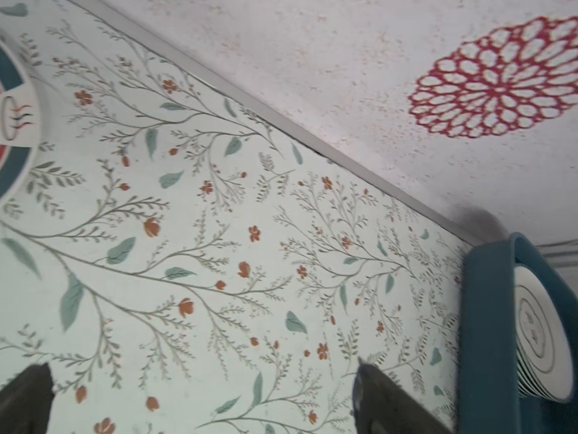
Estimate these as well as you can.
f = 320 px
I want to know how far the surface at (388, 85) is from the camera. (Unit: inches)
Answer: 16.8
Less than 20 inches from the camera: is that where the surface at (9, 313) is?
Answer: yes
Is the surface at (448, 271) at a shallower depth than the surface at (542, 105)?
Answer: no
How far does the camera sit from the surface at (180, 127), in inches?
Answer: 12.4
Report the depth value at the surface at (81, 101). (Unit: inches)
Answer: 9.8
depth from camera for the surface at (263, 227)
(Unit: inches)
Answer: 14.3
